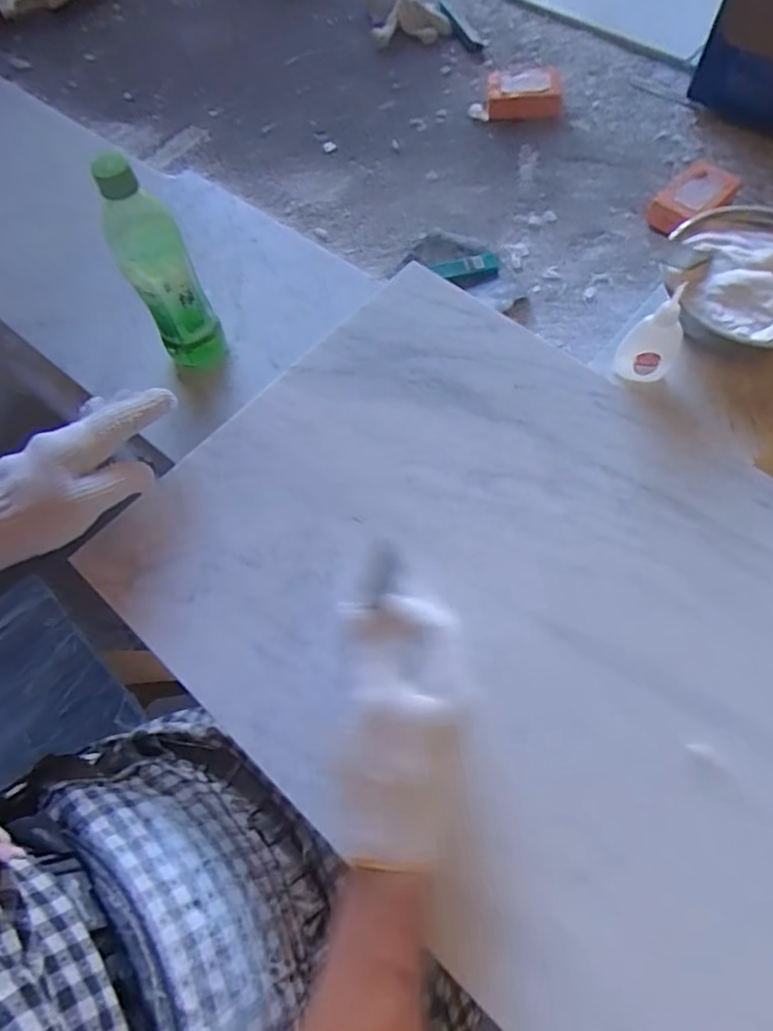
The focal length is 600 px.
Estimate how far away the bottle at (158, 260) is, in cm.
55.3
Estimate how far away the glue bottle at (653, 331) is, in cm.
46.5
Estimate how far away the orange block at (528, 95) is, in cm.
78.4
